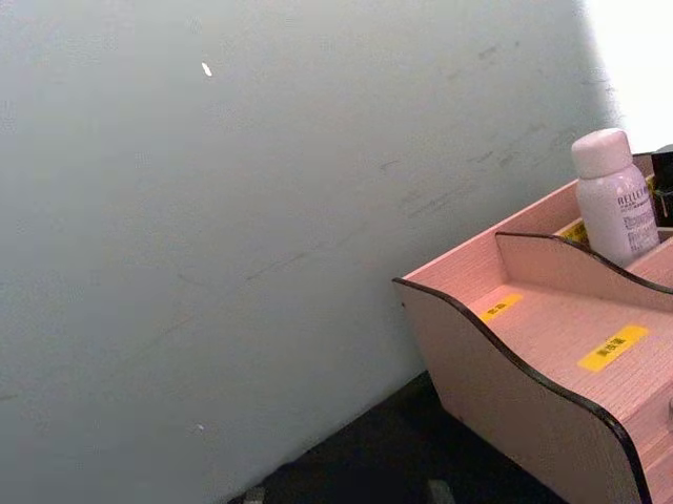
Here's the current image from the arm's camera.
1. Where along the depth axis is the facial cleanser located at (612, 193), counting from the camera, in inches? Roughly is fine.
It's about 15in away.
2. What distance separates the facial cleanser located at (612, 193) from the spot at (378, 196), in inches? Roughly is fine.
I'd say 9in.
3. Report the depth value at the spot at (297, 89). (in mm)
I'd estimate 424mm.
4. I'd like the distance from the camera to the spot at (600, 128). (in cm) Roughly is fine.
58cm or so.
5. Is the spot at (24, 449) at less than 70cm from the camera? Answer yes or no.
Yes
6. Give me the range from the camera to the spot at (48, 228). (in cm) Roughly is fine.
Looks like 36cm.
